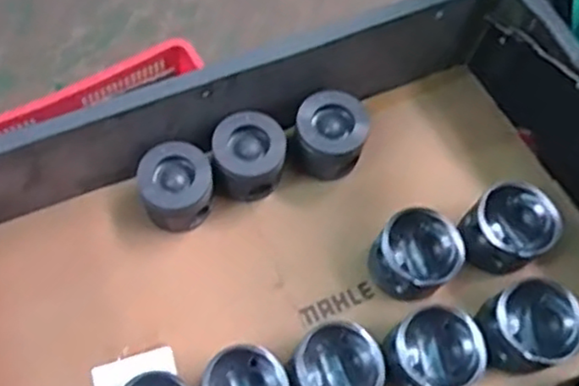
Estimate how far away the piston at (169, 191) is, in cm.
77.6
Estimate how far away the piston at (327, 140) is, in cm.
79.7
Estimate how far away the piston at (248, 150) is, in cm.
78.7
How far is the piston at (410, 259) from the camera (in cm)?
72.5
